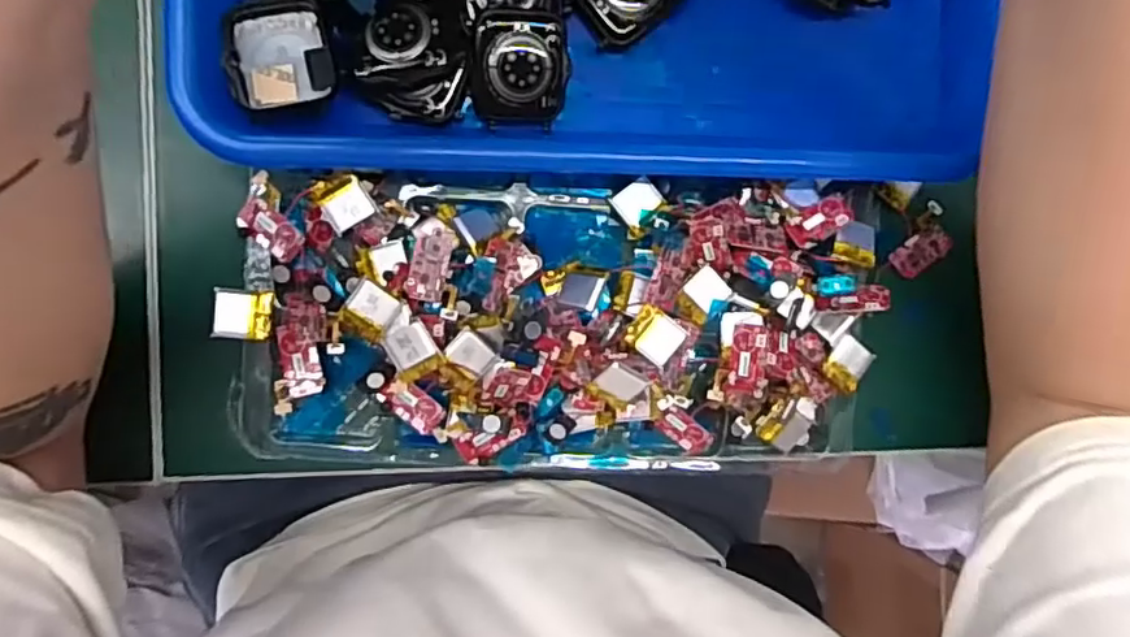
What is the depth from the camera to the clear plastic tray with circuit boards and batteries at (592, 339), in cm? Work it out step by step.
Edges: (215, 288), (885, 312)
Physical size across the line of sight ≈ 28.1 cm
Size in pixels = sqrt((885 - 215)^2 + (312 - 288)^2) = 670 px
Focal length ≈ 770 px
Distance = focal length * physical size / size in pixels = 770 * 28.1 / 670 = 32.3 cm
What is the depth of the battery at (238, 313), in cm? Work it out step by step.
Edges: (213, 312), (272, 312)
Physical size across the line of sight ≈ 2.3 cm
Size in pixels = 272 - 213 = 59 px
Distance = focal length * physical size / size in pixels = 770 * 2.3 / 59 = 30.0 cm
